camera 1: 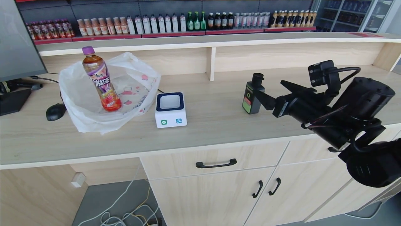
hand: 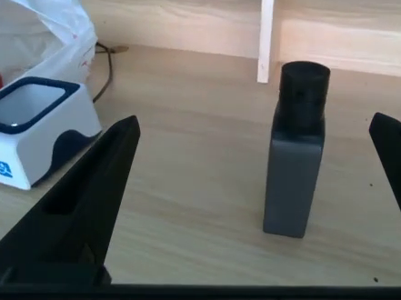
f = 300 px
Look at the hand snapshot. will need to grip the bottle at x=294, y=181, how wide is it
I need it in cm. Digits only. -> 3.4
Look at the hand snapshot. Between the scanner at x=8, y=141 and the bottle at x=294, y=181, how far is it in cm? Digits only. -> 25.9
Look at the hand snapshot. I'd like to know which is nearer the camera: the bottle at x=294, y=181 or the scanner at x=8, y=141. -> bottle
